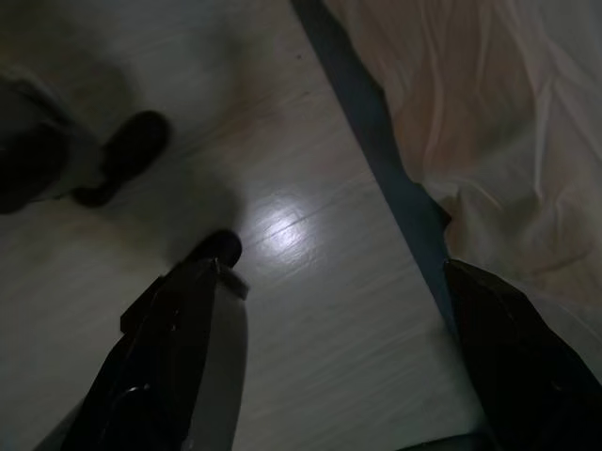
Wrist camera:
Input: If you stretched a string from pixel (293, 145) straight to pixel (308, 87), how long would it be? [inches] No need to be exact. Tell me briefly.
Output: Measured in 3D, the distance from pixel (293, 145) to pixel (308, 87) is 4 in.
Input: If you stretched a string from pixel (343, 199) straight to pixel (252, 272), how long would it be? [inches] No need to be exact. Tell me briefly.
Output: Measured in 3D, the distance from pixel (343, 199) to pixel (252, 272) is 8 in.
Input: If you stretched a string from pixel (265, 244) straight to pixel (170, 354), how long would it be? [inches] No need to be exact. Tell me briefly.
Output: Measured in 3D, the distance from pixel (265, 244) to pixel (170, 354) is 23 in.
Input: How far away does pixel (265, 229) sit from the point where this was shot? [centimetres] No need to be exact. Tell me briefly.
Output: In this image, the depth of pixel (265, 229) is roughly 66 cm.
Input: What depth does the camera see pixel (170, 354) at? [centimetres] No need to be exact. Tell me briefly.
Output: Along the camera's viewing axis, pixel (170, 354) is 7 cm out.
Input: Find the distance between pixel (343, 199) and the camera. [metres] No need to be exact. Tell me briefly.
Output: Measured from the camera, pixel (343, 199) is 0.65 m away.
